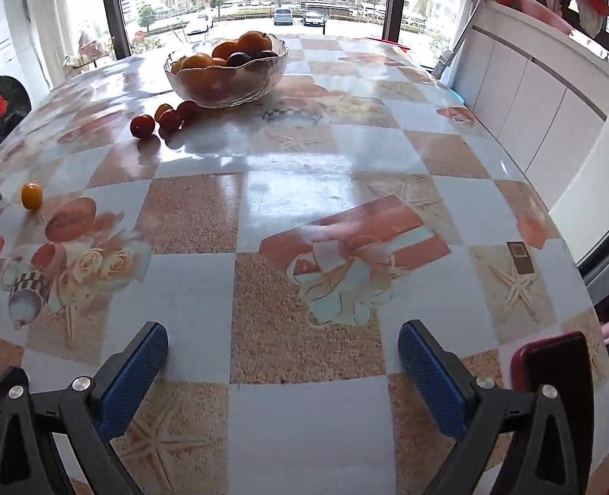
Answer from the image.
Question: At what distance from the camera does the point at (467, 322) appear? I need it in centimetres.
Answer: The camera is 12.0 cm from the point at (467, 322).

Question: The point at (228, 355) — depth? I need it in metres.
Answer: About 0.107 m from the camera.

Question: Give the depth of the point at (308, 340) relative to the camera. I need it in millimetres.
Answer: It's about 113 mm away.

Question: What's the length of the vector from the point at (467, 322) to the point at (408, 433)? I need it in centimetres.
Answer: Around 6.3 cm.

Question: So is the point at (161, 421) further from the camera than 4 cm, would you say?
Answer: Yep.

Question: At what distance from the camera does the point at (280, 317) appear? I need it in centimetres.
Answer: Approximately 11.8 cm.

